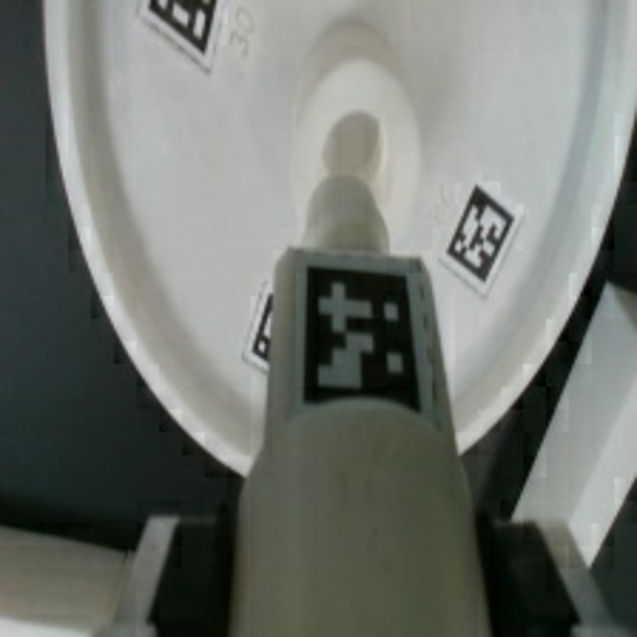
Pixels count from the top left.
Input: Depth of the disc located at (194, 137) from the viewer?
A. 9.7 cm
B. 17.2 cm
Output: B. 17.2 cm
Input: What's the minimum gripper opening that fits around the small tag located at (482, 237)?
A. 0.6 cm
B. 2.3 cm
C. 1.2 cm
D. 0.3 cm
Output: B. 2.3 cm
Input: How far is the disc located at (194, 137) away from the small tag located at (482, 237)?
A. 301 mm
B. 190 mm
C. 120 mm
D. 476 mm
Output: C. 120 mm
